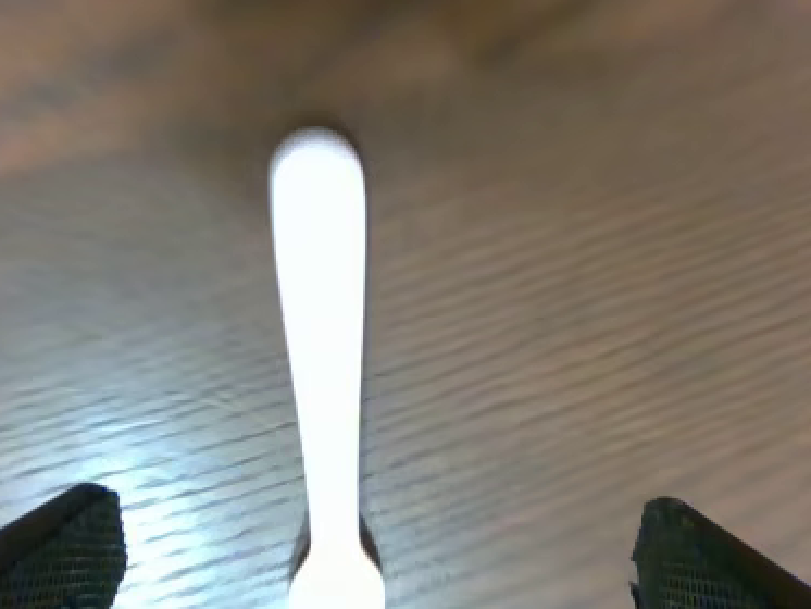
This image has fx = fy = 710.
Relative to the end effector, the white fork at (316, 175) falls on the left.
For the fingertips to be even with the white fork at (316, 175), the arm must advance 9.2 centimeters.
